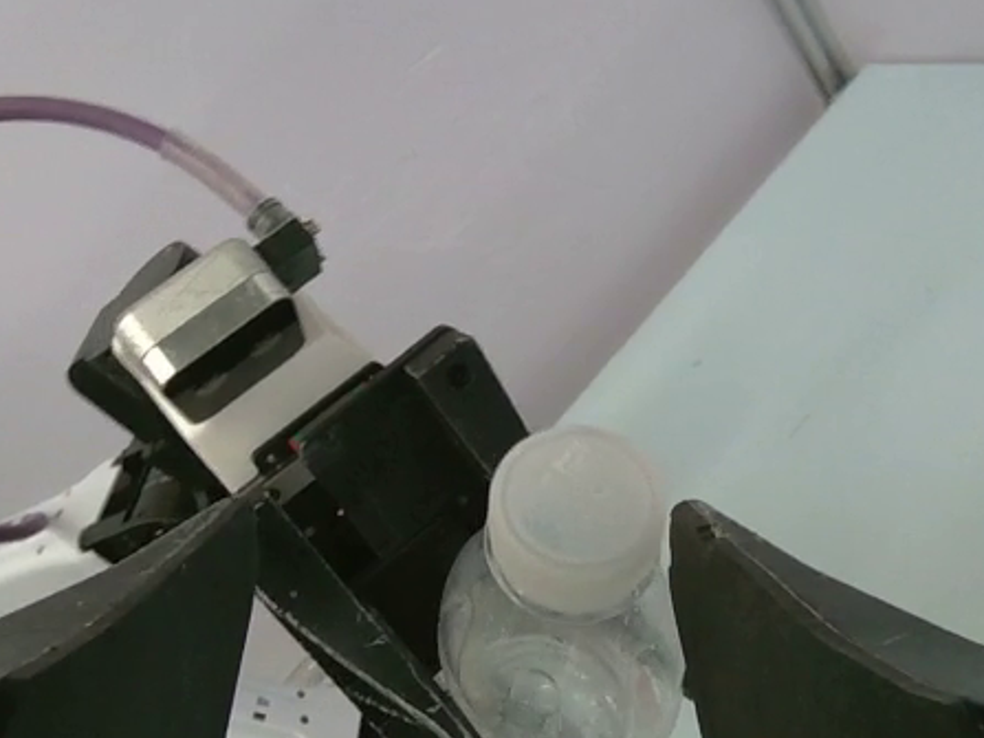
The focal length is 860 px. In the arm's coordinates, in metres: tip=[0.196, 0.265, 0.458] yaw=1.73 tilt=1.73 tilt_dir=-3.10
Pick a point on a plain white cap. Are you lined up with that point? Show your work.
Plain white cap: at (577, 501)
Where the gripper would land, going straight down: (536, 581)
Error right in the image: about 0.013 m
Error up in the image: about 0.010 m
Image right, in the arm's axes = (cos(yaw), sin(yaw)) = (cos(1.73), sin(1.73)) = (-0.159, 0.987)
Image up, in the arm's axes = (-sin(yaw), cos(yaw)) = (-0.987, -0.159)
Move = error right * image right + error up * image up = 0.013 * (-0.159, 0.987) + 0.010 * (-0.987, -0.159) = (-0.012, 0.011) m
Goal = tip + move = (0.196, 0.265) + (-0.012, 0.011) = (0.184, 0.276) m
Length of the move = sqrt((-0.012)^2 + 0.011^2) = 0.016 m
Lined up (within 0.02 m)? 0.016 < 0.02, so yes
